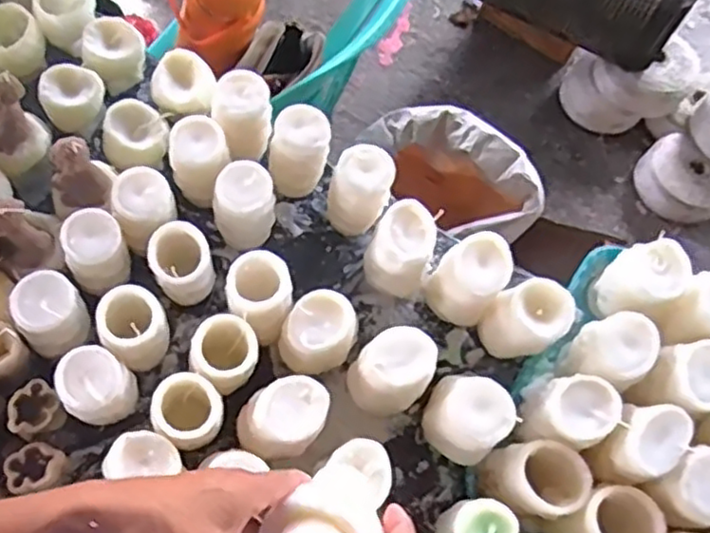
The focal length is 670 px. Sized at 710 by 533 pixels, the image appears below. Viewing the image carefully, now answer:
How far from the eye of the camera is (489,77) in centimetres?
177.4

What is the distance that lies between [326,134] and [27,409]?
1.305ft

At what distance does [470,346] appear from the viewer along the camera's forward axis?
74.8cm

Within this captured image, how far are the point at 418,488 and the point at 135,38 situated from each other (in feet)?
1.93

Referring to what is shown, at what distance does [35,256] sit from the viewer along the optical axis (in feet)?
2.06

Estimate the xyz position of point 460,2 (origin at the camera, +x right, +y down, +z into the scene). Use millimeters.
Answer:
(268, -684, 1823)

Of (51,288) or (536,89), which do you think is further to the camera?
(536,89)

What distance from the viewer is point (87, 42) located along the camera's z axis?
738mm

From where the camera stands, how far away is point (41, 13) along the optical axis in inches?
29.00

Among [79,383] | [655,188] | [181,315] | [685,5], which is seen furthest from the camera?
[655,188]

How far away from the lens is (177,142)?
2.207 ft

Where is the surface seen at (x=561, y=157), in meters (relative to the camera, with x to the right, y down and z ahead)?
(0.488, -0.261, 1.709)

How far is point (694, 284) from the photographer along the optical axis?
0.71 m

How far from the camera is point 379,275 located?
0.70m

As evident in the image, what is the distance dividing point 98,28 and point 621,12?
1.15m

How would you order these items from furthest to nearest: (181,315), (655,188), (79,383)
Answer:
(655,188) > (181,315) > (79,383)

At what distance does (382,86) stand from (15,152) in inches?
46.29

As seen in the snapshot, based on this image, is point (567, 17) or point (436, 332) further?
point (567, 17)

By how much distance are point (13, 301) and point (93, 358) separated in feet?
0.31

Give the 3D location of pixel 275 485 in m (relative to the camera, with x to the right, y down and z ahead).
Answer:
(-0.050, 0.138, 0.419)

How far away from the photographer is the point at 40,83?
2.322ft

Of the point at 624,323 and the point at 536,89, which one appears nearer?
the point at 624,323

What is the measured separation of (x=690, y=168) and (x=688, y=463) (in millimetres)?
1138
